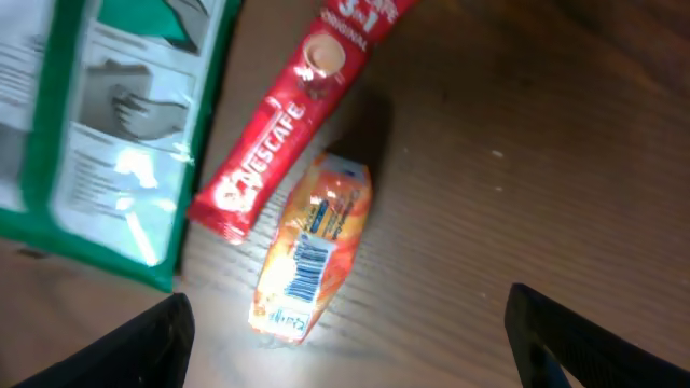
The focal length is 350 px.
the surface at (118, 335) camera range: 0.070m
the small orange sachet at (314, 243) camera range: 0.136m
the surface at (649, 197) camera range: 0.170m
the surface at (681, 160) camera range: 0.165m
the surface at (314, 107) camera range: 0.165m
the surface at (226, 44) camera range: 0.170m
